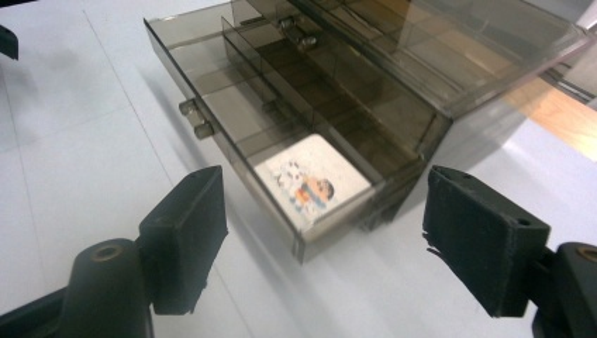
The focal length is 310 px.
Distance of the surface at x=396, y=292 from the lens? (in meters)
0.189m
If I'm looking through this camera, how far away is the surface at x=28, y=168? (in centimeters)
23.7cm
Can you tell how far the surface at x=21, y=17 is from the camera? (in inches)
13.9in
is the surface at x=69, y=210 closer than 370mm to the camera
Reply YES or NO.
YES
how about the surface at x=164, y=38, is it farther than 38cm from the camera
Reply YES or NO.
NO
